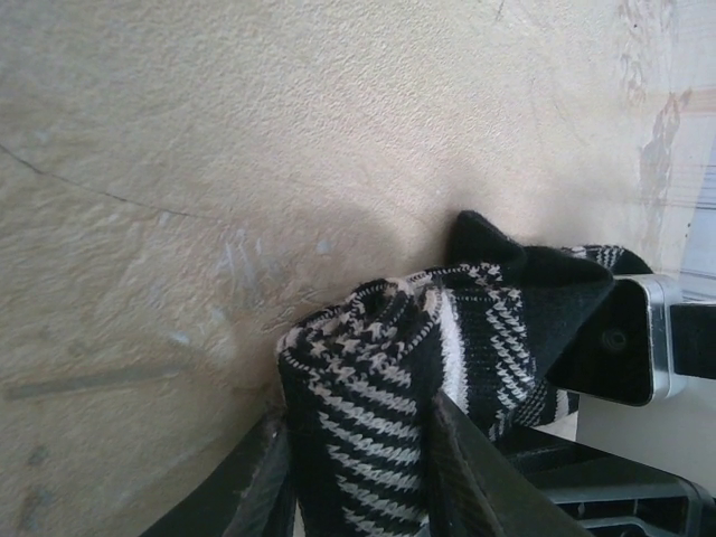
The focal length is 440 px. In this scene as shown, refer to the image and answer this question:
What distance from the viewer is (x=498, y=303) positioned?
99 millimetres

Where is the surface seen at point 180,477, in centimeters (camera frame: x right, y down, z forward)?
(-3.2, 4.0, 8.1)

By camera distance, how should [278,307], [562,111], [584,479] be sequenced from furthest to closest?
[562,111]
[584,479]
[278,307]

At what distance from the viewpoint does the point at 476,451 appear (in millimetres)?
66

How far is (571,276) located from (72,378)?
106 millimetres

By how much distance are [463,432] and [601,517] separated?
0.075 m

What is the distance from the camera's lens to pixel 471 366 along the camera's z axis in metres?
0.097

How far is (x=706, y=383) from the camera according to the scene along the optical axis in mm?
134

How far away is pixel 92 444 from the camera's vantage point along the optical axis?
0.069 m

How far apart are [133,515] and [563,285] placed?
10.3cm

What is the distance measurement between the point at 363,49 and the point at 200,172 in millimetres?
46

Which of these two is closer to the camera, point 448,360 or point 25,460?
point 25,460

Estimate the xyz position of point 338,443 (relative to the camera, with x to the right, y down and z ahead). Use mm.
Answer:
(-2, 29, 72)

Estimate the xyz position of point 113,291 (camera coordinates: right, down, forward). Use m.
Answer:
(-0.037, 0.004, 0.067)

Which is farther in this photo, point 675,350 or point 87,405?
point 675,350

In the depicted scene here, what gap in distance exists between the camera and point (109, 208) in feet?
0.211

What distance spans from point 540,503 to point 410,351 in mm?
29

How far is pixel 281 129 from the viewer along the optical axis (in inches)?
3.24

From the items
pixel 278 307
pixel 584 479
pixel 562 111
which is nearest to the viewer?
pixel 278 307

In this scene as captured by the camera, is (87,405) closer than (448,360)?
Yes

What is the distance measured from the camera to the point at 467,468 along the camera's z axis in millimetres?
62

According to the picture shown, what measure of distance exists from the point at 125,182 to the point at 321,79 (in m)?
0.043

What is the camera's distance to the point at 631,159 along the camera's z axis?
0.244m
